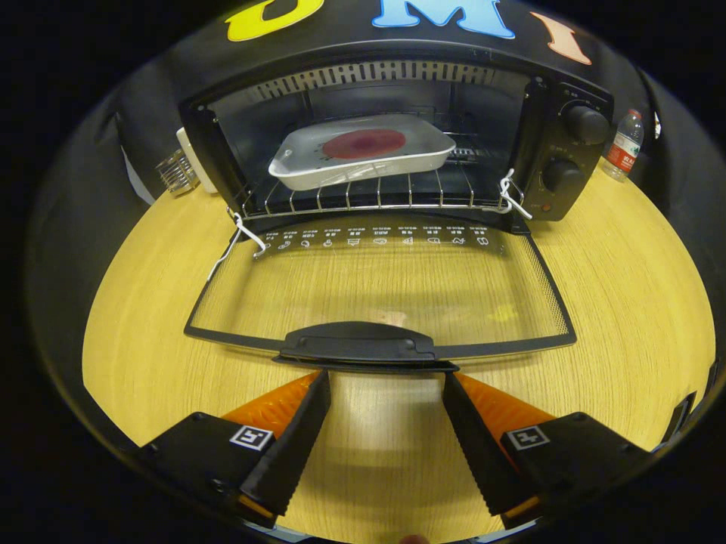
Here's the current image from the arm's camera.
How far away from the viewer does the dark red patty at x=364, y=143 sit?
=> 19.5 cm
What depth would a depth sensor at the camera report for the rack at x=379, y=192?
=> 18.4 cm
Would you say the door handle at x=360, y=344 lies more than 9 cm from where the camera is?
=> yes
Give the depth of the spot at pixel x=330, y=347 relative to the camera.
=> 12.1 cm
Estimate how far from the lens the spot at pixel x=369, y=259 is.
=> 20.6 cm
